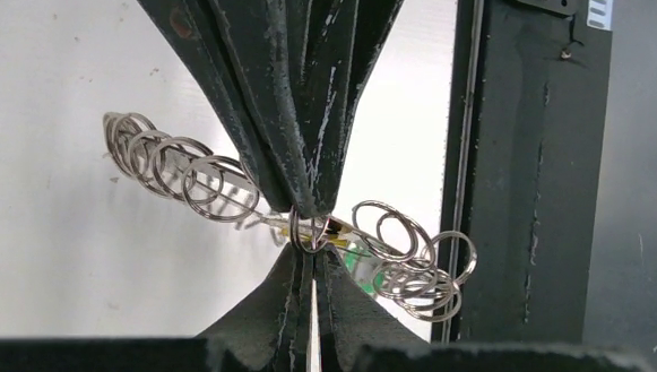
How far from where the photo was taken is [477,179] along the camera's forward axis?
1.283ft

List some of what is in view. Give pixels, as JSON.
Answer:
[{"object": "keyring", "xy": [213, 183]}, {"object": "yellow-gold key", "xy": [339, 243]}]

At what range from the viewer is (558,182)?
41.6 centimetres

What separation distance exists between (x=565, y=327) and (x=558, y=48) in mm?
237

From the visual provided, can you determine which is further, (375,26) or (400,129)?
(400,129)

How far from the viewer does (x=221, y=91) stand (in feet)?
0.319

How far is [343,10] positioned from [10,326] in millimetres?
284

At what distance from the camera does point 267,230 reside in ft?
1.081

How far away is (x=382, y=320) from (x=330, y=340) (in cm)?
1.4

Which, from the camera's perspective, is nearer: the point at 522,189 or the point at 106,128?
the point at 106,128

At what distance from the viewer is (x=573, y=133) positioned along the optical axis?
0.420 m

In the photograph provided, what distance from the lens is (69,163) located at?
11.41 inches

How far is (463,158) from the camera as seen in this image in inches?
15.61

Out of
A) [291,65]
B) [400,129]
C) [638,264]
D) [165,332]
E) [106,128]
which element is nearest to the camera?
[291,65]

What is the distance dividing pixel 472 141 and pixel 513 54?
3.11 inches

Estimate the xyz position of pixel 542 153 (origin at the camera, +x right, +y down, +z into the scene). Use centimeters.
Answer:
(17.7, -2.7, 41.0)

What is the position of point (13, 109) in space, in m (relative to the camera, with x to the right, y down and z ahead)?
(-0.182, -0.044, 0.279)

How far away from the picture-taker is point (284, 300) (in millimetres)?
96
